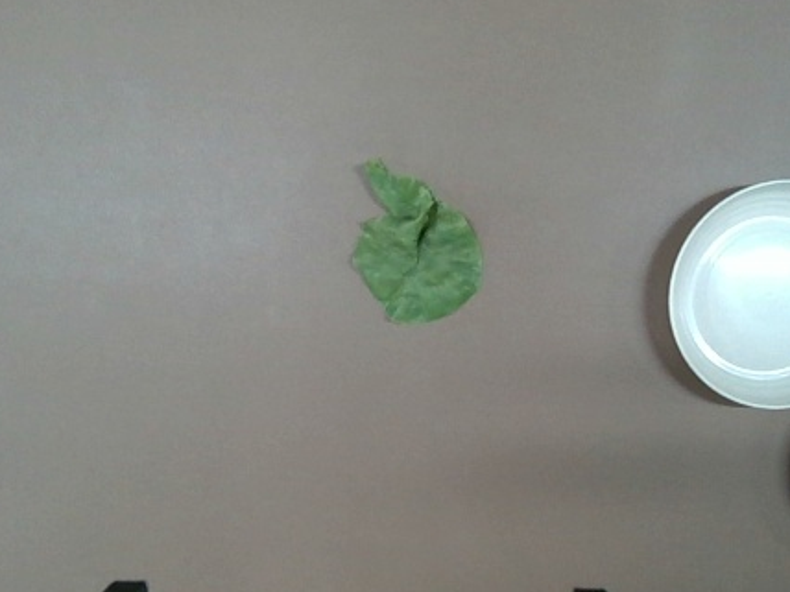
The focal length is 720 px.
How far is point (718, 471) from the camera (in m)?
0.655
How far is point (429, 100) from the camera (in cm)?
61.4
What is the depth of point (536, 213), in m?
0.626
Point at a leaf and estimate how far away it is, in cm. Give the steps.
Location: (419, 253)
Opposite edges: (409, 322), (428, 189)
Size in pixels = sqrt((428 - 409)^2 + (322 - 189)^2) = 134 px
Actual size: about 11.6 cm
Depth = focal length * actual size / size in pixels = 720 * 11.6 / 134 = 62.3 cm
